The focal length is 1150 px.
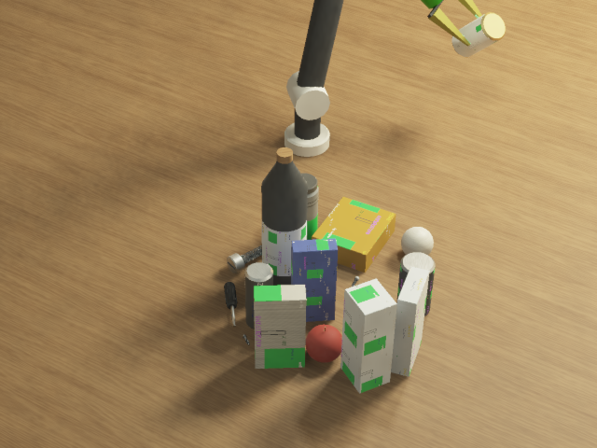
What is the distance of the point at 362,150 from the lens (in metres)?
2.65

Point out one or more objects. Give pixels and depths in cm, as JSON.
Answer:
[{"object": "screwdriver", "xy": [230, 300], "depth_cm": 223.4}]

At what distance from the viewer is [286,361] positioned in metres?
2.12

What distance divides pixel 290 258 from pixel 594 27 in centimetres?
133.1

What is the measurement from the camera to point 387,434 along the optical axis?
2.01 m

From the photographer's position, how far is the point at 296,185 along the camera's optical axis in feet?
7.01

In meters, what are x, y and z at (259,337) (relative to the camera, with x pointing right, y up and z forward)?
(-0.070, -0.205, 2.071)

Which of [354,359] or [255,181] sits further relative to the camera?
[255,181]

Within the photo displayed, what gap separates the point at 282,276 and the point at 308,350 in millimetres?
201

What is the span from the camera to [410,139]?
105.84 inches

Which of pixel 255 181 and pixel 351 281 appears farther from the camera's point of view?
pixel 255 181

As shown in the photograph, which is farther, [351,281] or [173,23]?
[173,23]

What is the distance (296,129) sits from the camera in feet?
8.60

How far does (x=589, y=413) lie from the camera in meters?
2.05

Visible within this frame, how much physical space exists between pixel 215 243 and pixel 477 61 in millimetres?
964

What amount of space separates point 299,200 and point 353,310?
10.49 inches

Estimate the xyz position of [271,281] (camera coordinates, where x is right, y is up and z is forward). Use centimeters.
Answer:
(-5.0, -10.7, 213.5)

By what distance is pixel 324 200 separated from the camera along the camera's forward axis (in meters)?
2.51
